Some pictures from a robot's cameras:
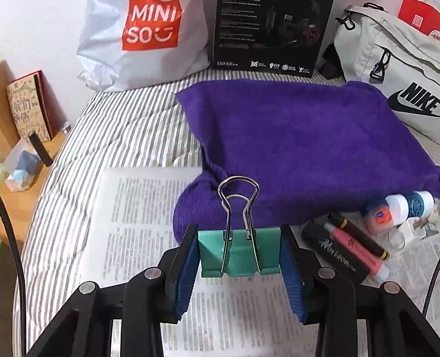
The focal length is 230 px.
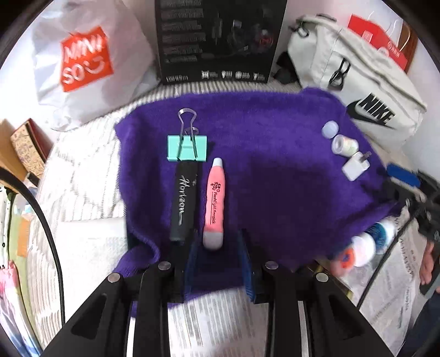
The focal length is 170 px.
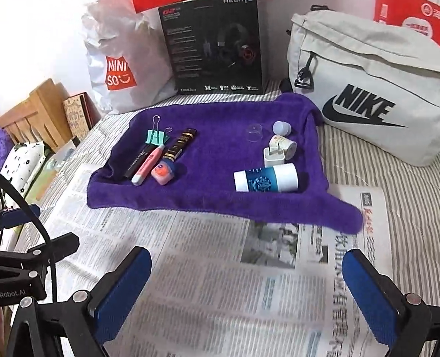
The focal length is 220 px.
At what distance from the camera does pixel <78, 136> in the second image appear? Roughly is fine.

The depth is 20cm.

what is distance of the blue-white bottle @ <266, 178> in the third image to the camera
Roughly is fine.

Somewhere near 26cm.

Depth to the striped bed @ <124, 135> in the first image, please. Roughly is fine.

It's roughly 28cm from the lens.

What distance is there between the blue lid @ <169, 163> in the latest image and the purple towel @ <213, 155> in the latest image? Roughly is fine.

7cm

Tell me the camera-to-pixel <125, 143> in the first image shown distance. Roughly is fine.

It's 28cm away.

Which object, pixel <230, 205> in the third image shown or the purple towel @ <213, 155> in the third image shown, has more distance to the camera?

The purple towel @ <213, 155> in the third image shown is further away.

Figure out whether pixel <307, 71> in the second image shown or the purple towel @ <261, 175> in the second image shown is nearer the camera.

The purple towel @ <261, 175> in the second image shown is nearer.

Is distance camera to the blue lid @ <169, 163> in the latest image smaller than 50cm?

Yes.

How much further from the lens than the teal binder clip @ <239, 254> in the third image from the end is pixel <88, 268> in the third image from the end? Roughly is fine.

6cm behind.

